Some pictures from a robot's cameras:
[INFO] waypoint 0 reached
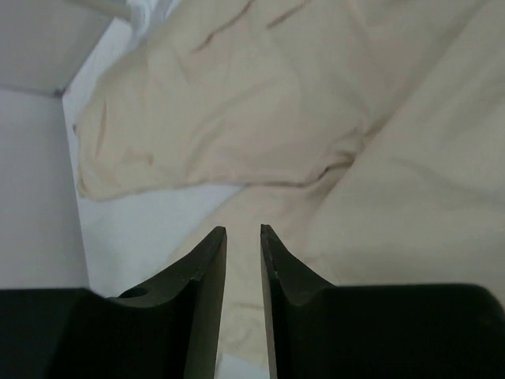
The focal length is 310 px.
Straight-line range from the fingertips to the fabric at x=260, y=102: 9.5 in.
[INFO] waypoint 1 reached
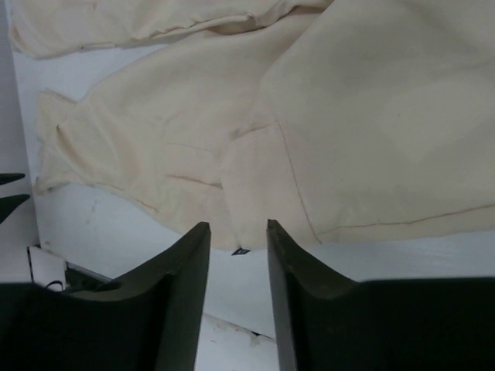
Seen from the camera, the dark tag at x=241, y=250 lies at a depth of 11.1 in.
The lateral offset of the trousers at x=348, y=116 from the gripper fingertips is 2.9 in right.
